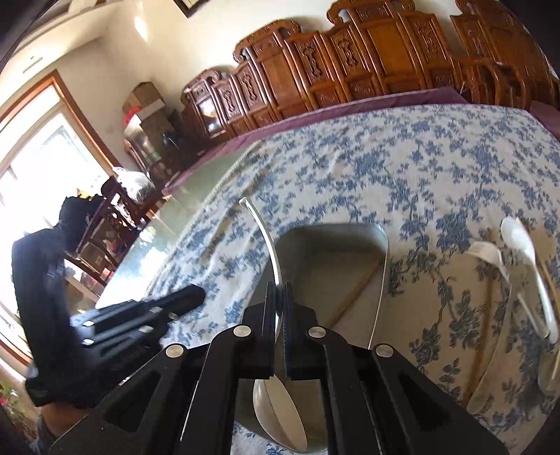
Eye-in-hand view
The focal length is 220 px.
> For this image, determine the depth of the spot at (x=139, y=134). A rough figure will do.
The spot at (x=139, y=134) sits about 150cm away.
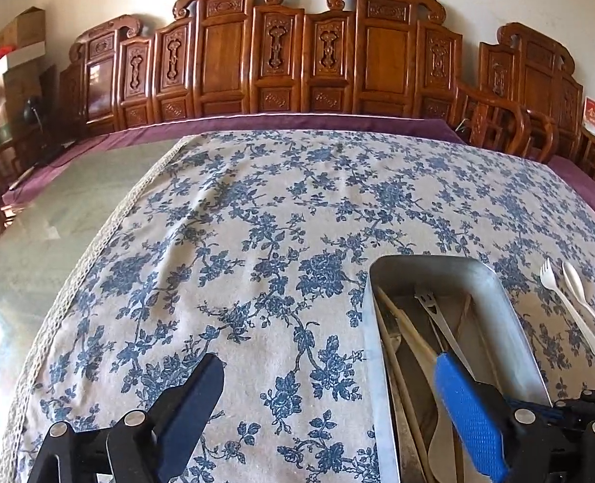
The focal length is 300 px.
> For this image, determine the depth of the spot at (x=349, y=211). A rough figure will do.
The spot at (x=349, y=211) sits about 39cm away.
